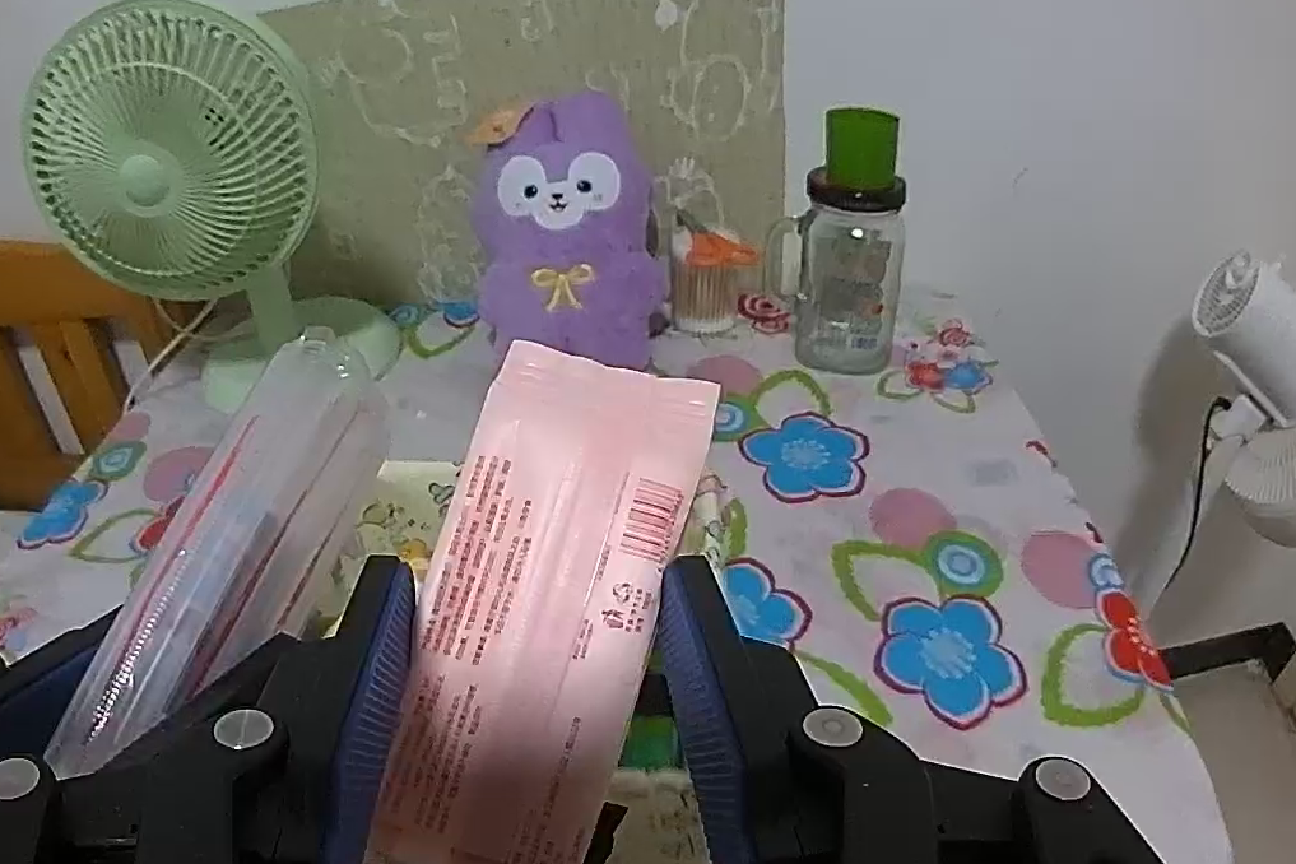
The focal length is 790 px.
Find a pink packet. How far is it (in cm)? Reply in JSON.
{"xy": [588, 460], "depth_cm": 12.8}
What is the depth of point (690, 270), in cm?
58.7
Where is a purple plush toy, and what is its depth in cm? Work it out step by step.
Location: (558, 212)
Endpoints: (479, 238), (645, 228)
Apparent size = sqrt((645 - 479)^2 + (238 - 228)^2) = 166 px
True size: about 12.3 cm
Depth = focal length * true size / apparent size = 790 * 12.3 / 166 = 58.5 cm
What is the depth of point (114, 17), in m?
0.39
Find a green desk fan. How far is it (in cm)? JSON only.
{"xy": [170, 120], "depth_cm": 41.6}
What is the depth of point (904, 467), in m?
0.45
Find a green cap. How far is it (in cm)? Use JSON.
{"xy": [856, 131], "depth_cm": 46.9}
